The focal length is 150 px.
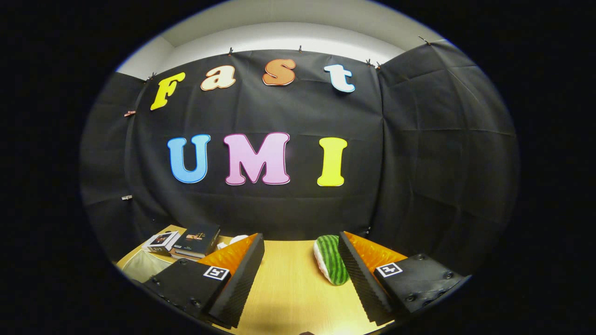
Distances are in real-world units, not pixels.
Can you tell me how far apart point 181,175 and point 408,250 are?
1.459m

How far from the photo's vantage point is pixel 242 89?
2.297 ft

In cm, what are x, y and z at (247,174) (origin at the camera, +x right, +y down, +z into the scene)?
(-29.9, 0.8, 78.3)

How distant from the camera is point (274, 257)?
1.861 feet

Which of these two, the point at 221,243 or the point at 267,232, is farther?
the point at 267,232

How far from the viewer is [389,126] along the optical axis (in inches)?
34.41

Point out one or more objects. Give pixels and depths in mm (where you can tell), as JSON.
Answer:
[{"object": "small white box", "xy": [160, 242]}, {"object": "green-striped shoe", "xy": [331, 258], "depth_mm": 422}, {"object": "table", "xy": [288, 288]}]

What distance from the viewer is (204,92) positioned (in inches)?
25.68

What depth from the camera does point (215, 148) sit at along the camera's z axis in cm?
73.0

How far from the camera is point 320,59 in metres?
0.752

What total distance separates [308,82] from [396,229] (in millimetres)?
1182

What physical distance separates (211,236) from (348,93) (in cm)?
116.5

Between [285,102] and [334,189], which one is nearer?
[285,102]

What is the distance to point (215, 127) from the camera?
0.712 meters

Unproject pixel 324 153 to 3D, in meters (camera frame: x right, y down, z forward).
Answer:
(0.118, -0.130, 0.847)

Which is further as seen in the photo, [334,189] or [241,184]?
[334,189]

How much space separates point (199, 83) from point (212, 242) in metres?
1.032

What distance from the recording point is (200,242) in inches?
17.62
